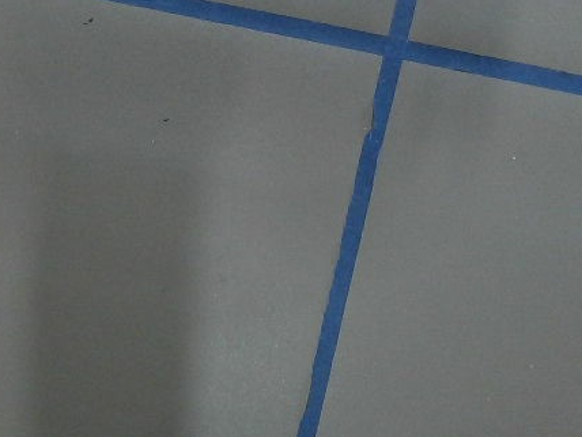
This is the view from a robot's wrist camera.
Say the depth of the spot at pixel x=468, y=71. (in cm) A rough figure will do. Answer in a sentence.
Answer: It's about 33cm away.
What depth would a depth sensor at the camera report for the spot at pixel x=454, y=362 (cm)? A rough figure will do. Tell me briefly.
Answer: 35cm.
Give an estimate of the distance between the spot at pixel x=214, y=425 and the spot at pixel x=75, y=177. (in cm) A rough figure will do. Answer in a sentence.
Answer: I get 16cm.
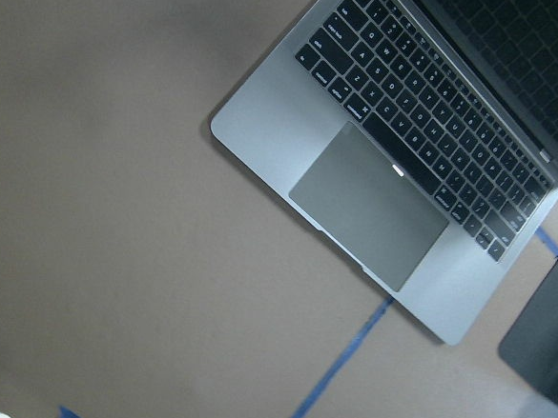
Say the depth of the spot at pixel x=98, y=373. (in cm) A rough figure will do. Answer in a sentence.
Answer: It's about 34cm away.
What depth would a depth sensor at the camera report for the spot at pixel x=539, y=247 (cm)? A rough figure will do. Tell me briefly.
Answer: 46cm.
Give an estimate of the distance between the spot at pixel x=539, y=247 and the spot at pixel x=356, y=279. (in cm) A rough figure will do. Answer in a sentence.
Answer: I get 21cm.
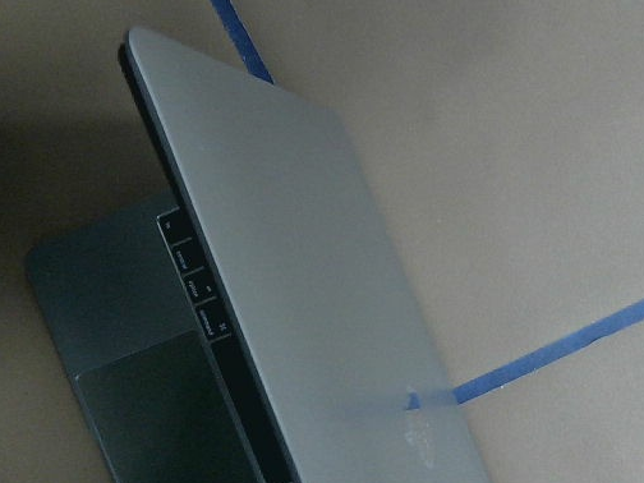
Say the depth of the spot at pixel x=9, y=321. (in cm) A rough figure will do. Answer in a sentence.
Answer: It's about 38cm away.
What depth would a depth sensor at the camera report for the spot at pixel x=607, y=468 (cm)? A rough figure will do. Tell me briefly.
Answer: 33cm.
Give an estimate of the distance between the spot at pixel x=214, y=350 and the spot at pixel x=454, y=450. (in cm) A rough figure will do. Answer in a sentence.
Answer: I get 15cm.
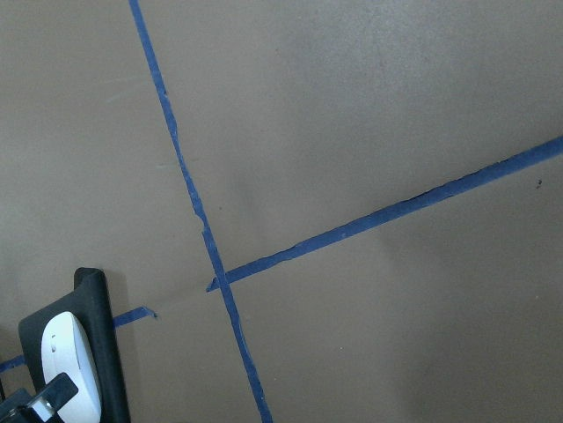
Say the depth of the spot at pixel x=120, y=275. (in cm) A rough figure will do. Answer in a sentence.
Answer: It's about 39cm away.
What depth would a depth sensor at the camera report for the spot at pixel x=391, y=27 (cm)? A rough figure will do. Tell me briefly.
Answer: 29cm.
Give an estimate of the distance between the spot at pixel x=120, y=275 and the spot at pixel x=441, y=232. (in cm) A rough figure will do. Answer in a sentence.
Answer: I get 29cm.
